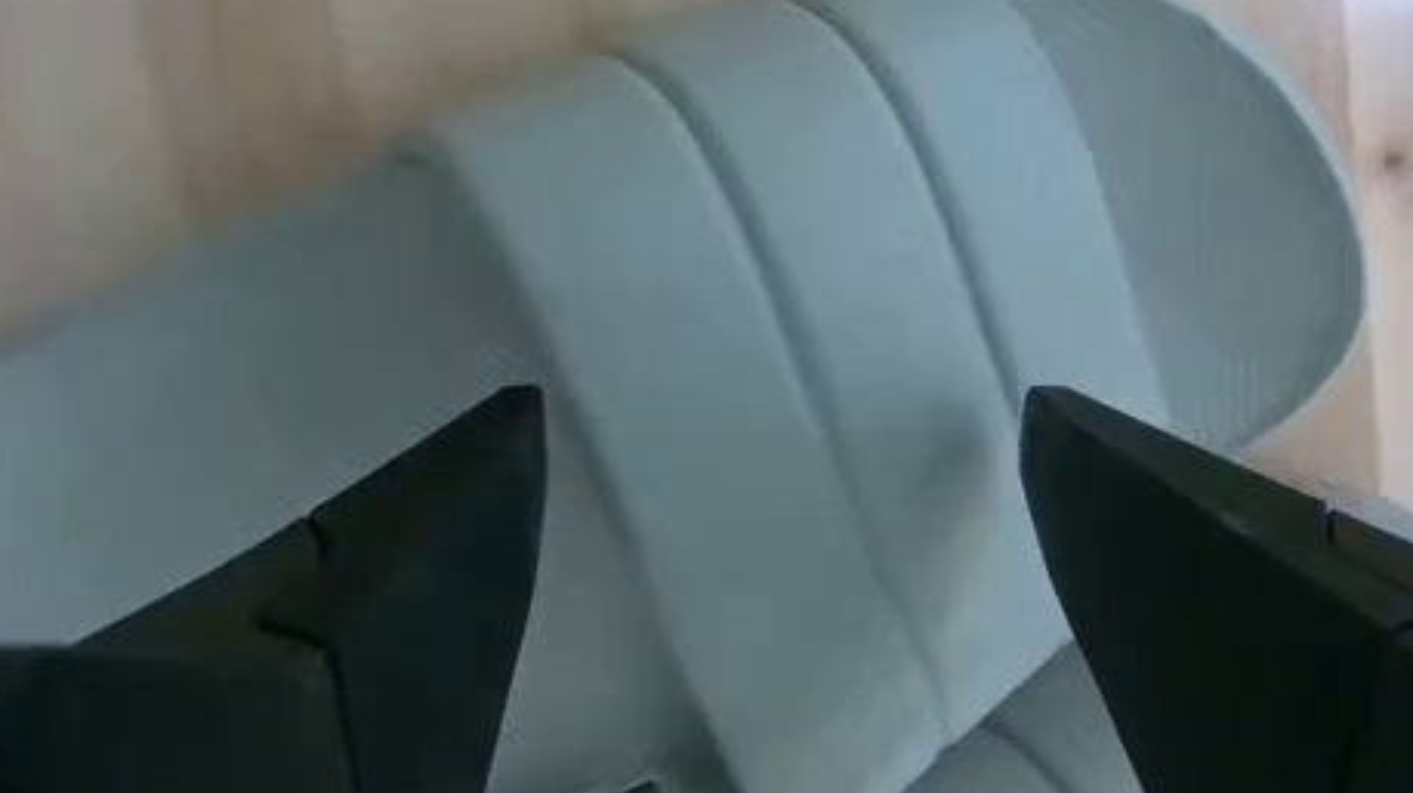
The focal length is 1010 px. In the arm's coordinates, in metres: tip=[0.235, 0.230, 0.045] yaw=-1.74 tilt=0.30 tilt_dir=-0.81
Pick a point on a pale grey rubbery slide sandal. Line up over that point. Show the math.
Pale grey rubbery slide sandal: at (785, 482)
Spot straight below the gripper: (817, 427)
Error right in the image ≈ -0.004 m
Error up in the image ≈ -0.005 m
Image right, in the arm's axes = (cos(yaw), sin(yaw)) = (cos(-1.74), sin(-1.74)) = (-0.168, -0.986)
Image up, in the arm's axes = (-sin(yaw), cos(yaw)) = (0.986, -0.168)
Move = error right × image right + error up × image up = -0.004 × (-0.168, -0.986) + (-0.005) × (0.986, -0.168) = (-0.004, 0.005) m
New position = tip + move = (0.235, 0.230) + (-0.004, 0.005) = (0.231, 0.235) m
Distance to move = √((-0.004)² + 0.005²) = 0.006 m
Lined up before moving (within 0.02 m)? 0.006 < 0.02, so yes
